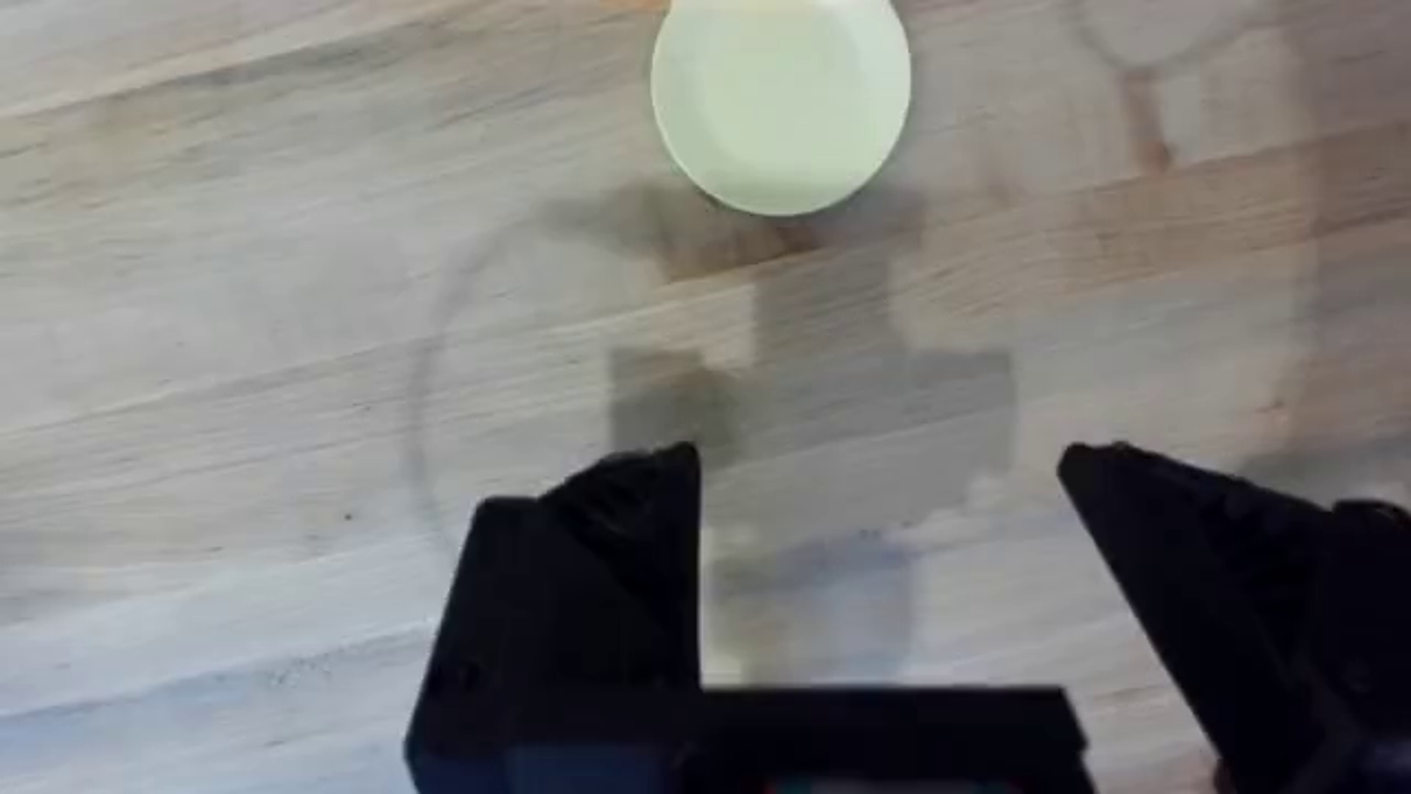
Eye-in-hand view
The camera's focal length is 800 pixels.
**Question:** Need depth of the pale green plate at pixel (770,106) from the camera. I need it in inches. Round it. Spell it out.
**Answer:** Fourteen inches.

